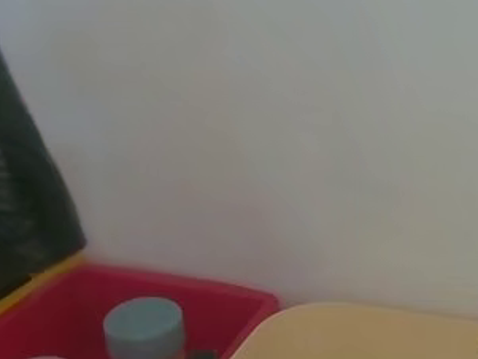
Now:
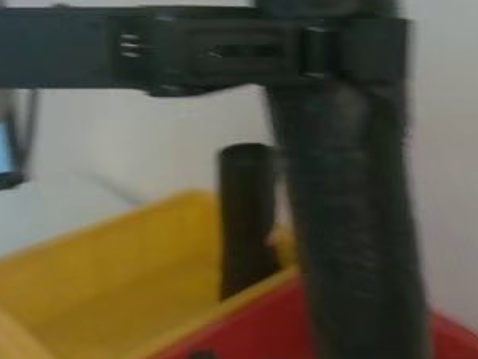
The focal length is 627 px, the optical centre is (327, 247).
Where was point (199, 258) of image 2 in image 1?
out of view
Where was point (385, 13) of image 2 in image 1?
moved
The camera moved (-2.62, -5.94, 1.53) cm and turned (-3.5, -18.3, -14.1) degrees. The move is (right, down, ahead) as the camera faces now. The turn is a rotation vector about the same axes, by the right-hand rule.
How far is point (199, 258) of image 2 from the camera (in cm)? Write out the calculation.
Match in image 1: out of view, so can't triangulate
Estimated depth: about 62.7 cm
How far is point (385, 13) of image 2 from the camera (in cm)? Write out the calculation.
Match in image 1: it moved, so can't triangulate
Estimated depth: about 19.3 cm
